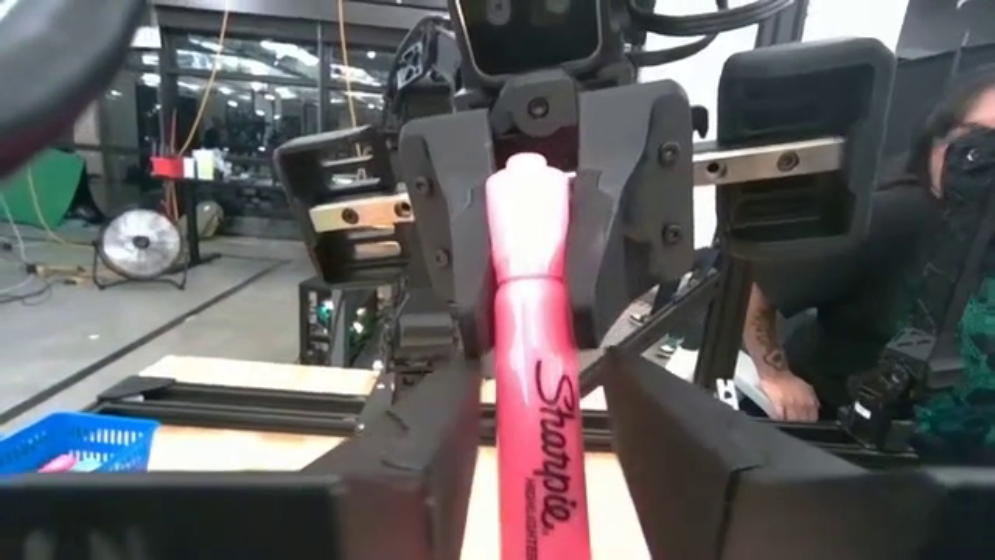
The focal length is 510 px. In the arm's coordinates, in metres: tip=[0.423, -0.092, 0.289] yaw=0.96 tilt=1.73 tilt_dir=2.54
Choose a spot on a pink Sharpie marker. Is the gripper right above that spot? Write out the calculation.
Pink Sharpie marker: at (529, 388)
Spot straight below the gripper: (547, 372)
Error right in the picture ~ -0.005 m
Error up in the picture ~ -0.014 m
Picture right, in the arm's axes = (cos(yaw), sin(yaw)) = (cos(0.96), sin(0.96)) = (0.574, 0.819)
Picture up, in the arm's axes = (-sin(yaw), cos(yaw)) = (-0.819, 0.574)
Move = error right * picture right + error up * picture up = -0.005 * (0.574, 0.819) + (-0.014) * (-0.819, 0.574) = (0.009, -0.012) m
New position = tip + move = (0.423, -0.092) + (0.009, -0.012) = (0.432, -0.104) m
Distance to move = sqrt(0.009**2 + (-0.012)**2) = 0.015 m
Lined up (within 0.02 m)? 0.015 < 0.02, so yes
